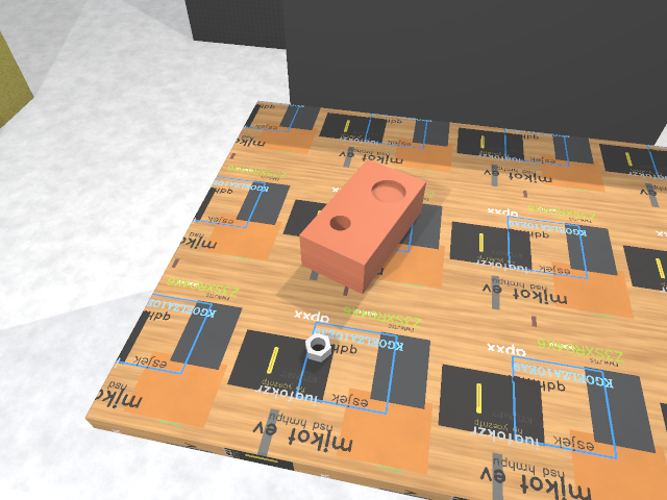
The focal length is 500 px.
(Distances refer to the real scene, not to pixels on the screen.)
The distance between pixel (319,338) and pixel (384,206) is 7.3 inches.
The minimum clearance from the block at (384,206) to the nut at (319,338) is 3.1 inches.
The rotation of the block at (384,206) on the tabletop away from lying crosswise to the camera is 58 deg.
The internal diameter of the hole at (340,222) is 1.0 inches.
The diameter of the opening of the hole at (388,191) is 1.7 inches.
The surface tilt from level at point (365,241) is 0 deg.
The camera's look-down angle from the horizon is 49 deg.
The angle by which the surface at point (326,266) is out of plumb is 0 deg.
